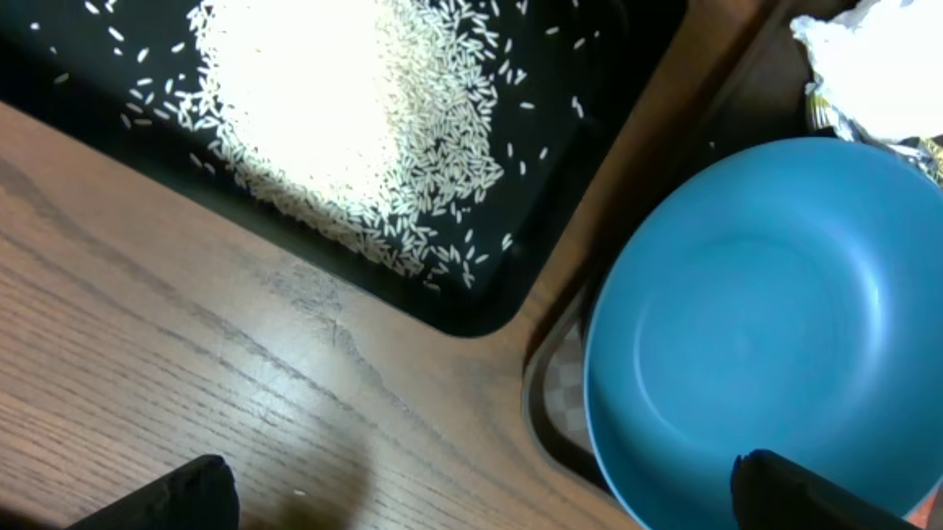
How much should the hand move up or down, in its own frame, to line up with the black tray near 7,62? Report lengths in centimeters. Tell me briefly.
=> The gripper should go 6.3 cm up.
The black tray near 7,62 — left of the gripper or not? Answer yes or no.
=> Yes.
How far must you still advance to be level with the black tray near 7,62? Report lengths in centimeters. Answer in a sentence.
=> The forward distance from the fingertips along the gripper's axis to the black tray near 7,62 is 17.1 cm.
